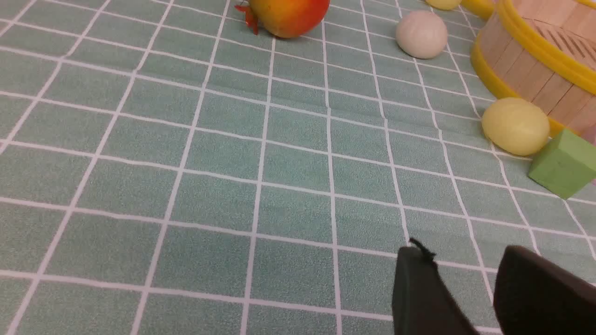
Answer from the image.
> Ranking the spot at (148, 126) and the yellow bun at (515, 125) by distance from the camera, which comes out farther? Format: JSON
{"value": "yellow bun at (515, 125)"}
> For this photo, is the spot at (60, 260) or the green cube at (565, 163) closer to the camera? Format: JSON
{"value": "spot at (60, 260)"}
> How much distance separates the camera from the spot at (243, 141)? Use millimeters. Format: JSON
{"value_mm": 279}
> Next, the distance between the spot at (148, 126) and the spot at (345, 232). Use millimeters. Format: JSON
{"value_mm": 140}
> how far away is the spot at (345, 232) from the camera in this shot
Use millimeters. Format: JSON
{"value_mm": 248}
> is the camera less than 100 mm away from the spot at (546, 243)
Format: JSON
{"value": false}
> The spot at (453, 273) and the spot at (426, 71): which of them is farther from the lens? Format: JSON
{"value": "spot at (426, 71)"}
